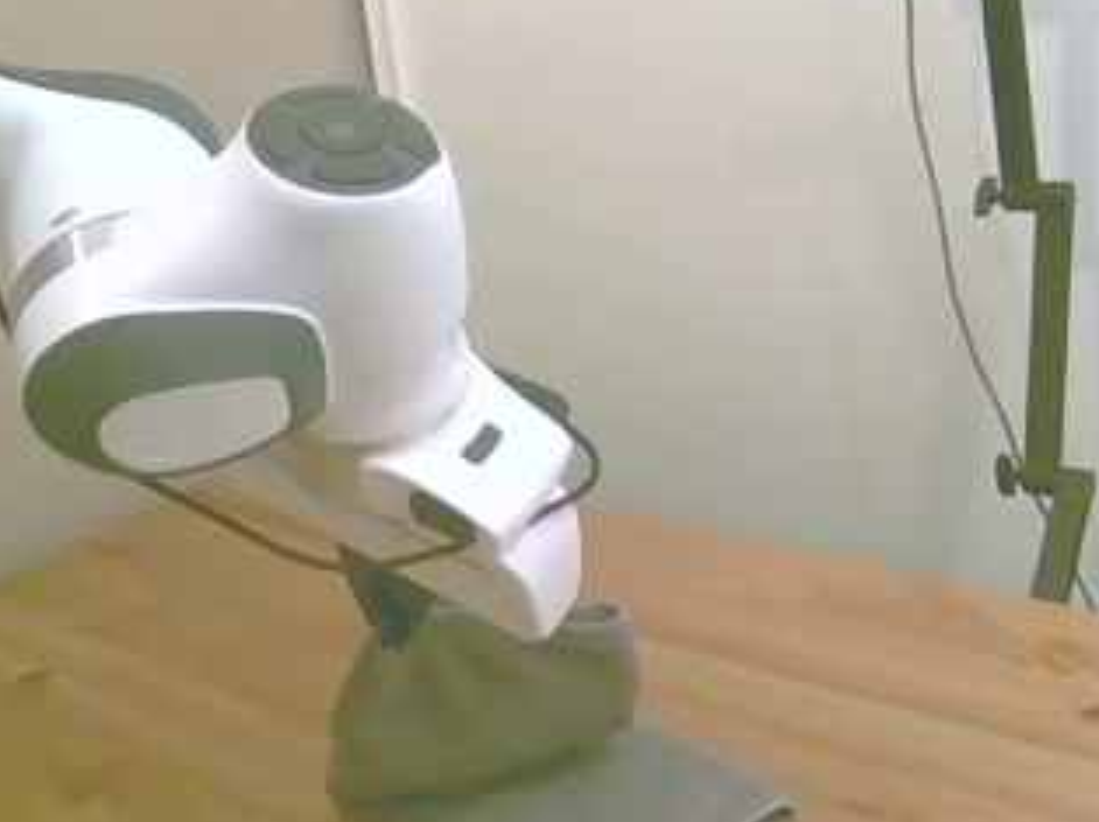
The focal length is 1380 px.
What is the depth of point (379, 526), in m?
0.648
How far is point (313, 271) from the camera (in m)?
0.498
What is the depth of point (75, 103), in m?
0.564
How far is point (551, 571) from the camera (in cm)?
60.2
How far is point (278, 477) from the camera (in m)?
0.674
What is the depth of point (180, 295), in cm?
49.1
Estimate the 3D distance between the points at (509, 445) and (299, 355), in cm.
12.2
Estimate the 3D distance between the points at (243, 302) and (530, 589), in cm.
19.3
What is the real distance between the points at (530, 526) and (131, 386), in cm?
19.2
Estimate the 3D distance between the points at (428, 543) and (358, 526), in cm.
4.4
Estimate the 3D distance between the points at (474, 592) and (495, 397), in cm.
10.1
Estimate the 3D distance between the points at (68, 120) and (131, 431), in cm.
13.8
